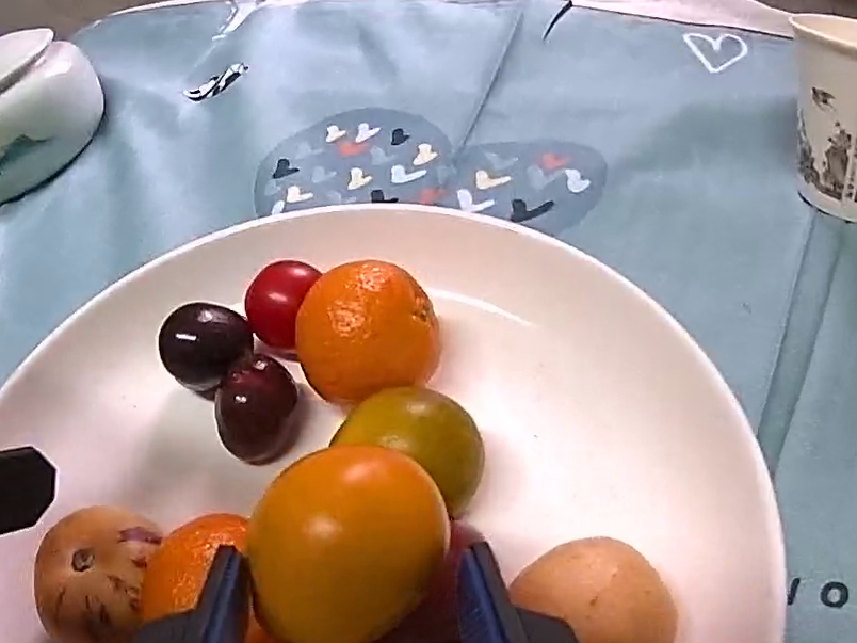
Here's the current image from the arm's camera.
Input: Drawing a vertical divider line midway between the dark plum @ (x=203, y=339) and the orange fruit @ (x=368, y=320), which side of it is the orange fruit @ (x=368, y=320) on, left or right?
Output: right
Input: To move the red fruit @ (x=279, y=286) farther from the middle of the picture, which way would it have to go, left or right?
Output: left
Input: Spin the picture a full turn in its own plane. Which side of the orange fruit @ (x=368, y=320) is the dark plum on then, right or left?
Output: left
